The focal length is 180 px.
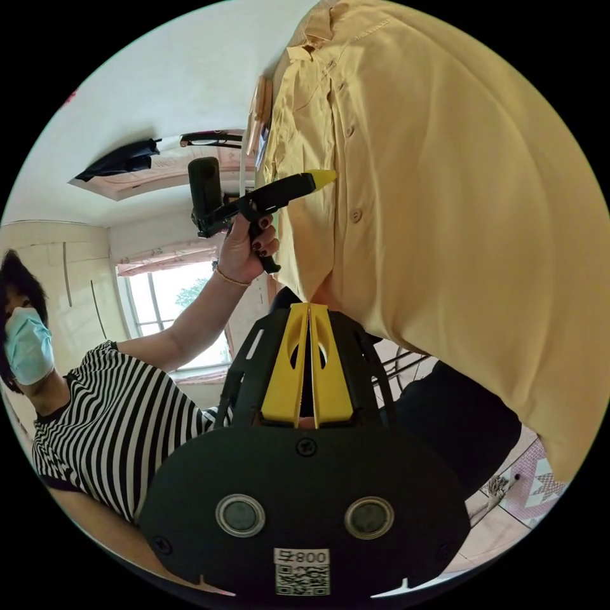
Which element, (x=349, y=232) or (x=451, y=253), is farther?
(x=349, y=232)

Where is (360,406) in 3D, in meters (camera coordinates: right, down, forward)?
(0.020, 0.037, 0.061)

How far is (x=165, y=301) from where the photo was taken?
281.5 cm

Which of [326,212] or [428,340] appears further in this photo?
[326,212]

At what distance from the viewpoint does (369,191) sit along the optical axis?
5.86 inches

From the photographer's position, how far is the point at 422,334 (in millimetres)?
122

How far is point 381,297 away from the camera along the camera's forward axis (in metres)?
0.15

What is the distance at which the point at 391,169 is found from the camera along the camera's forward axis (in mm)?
113

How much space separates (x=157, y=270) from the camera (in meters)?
2.42

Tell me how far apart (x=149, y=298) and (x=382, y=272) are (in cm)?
398.9

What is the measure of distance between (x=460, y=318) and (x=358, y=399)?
9.0 centimetres

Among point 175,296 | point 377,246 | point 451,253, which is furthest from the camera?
point 175,296

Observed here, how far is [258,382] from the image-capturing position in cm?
6.8

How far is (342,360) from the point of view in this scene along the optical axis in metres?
0.08

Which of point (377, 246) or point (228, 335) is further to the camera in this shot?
point (228, 335)

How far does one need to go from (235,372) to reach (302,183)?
0.639 ft

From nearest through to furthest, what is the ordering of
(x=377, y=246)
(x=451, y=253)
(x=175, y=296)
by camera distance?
1. (x=451, y=253)
2. (x=377, y=246)
3. (x=175, y=296)

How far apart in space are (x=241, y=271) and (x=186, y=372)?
4246 mm

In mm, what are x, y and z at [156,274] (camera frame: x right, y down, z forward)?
(-2793, -660, 2575)

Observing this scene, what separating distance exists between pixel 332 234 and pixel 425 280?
0.13m

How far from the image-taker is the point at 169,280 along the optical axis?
273.4 cm

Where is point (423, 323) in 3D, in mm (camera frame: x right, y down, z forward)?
(89, 11, 120)

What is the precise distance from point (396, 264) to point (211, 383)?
4.19m
